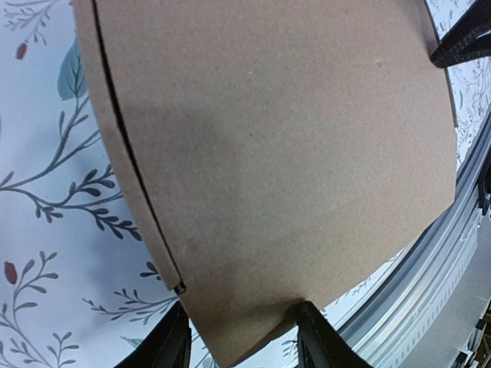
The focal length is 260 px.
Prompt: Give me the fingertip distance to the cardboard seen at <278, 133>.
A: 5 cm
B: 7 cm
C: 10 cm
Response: B

